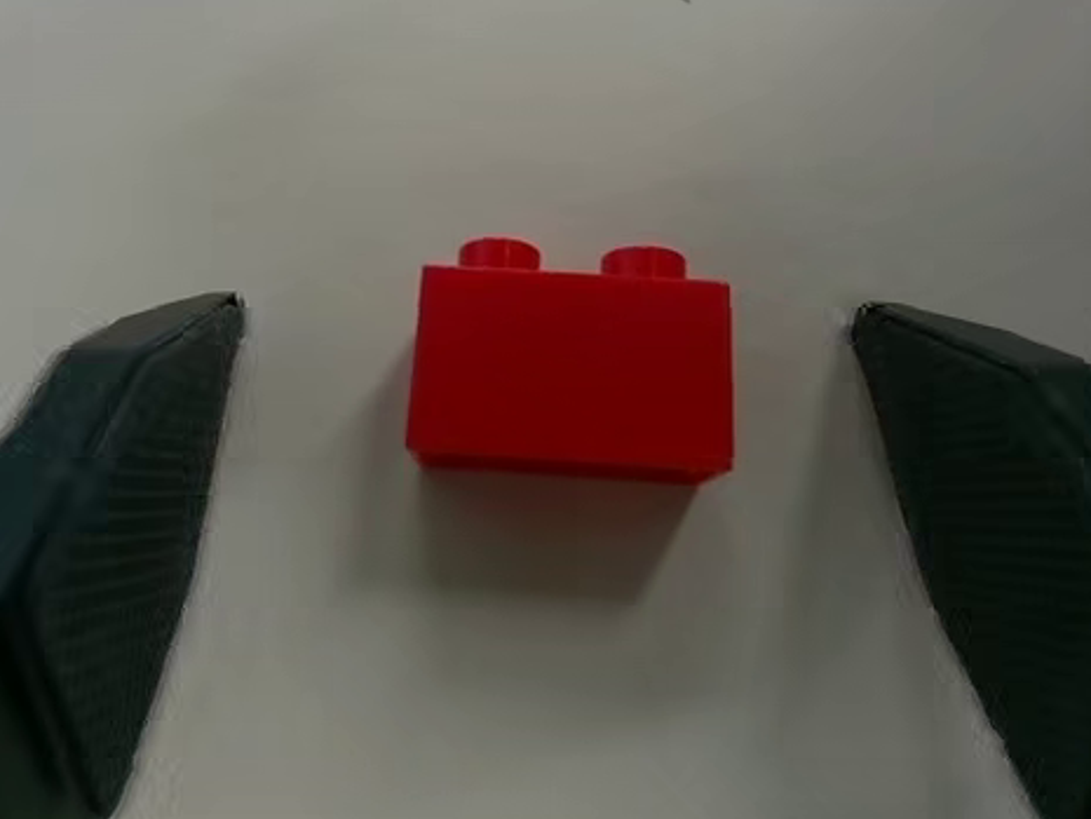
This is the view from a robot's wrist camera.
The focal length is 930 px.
- the block at (576, 371) real width (inches): 0.7
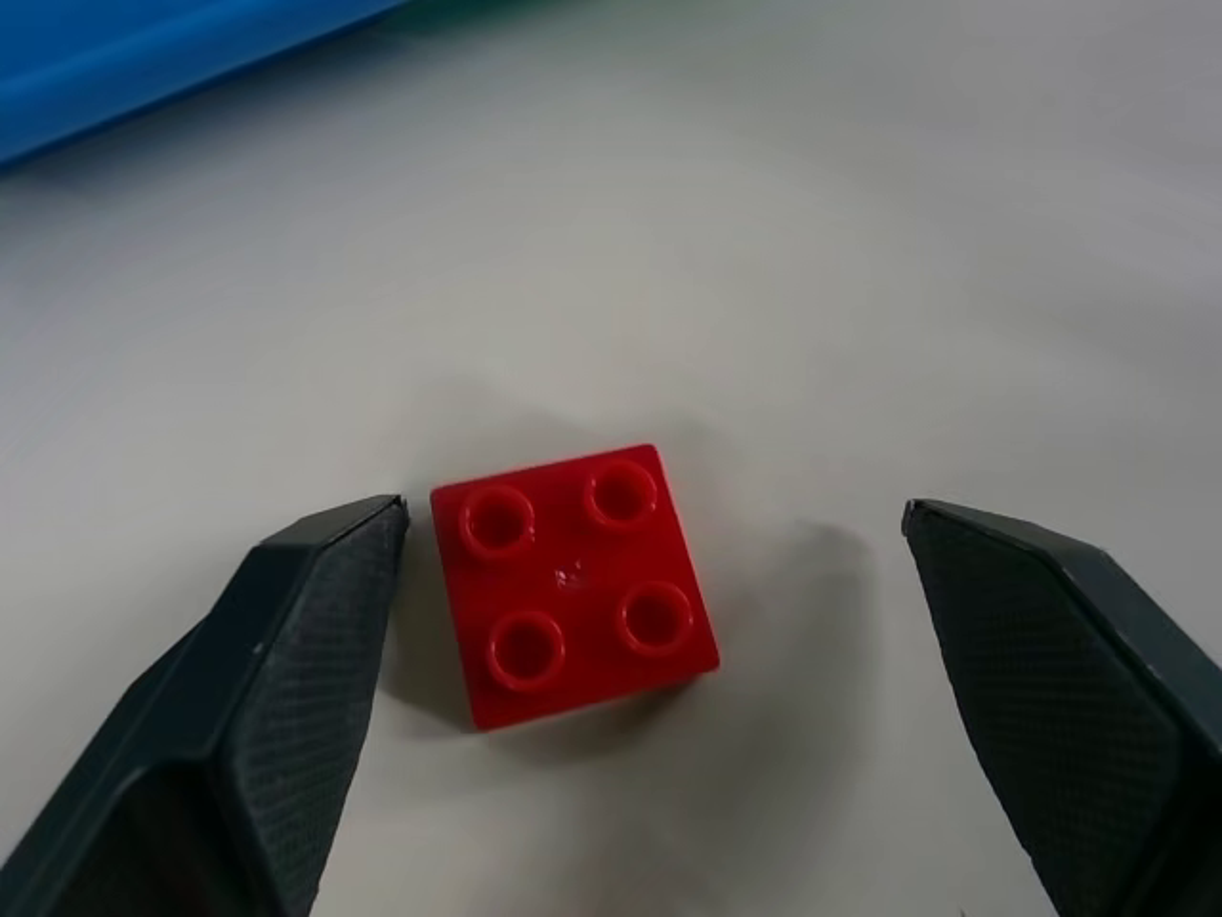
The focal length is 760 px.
- the red block at (571, 585) real width (inches): 1.3
